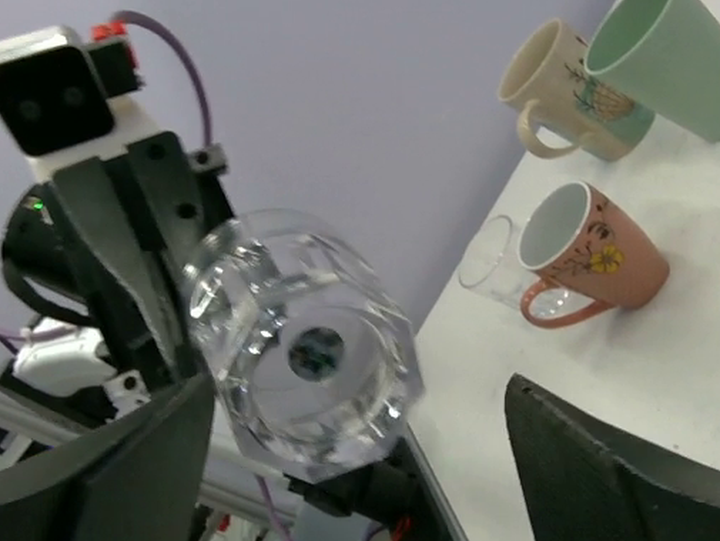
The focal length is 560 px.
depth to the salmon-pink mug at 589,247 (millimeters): 415
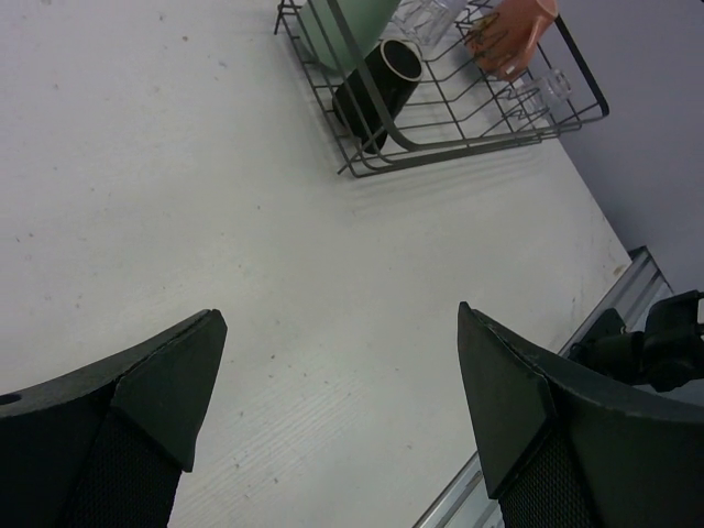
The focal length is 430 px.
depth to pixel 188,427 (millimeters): 119
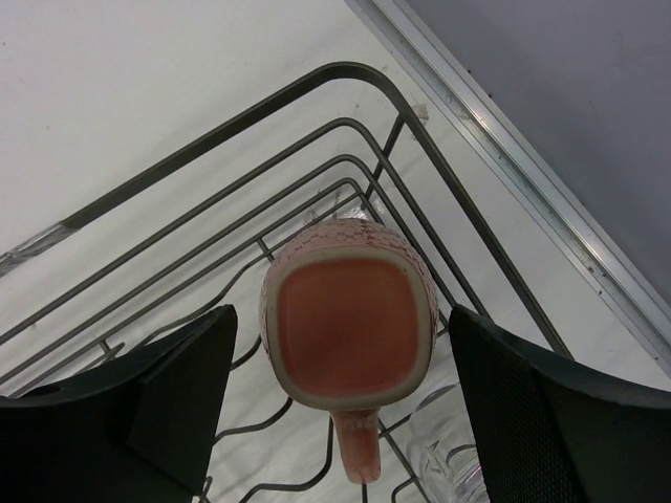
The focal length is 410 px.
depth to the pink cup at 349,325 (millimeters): 126
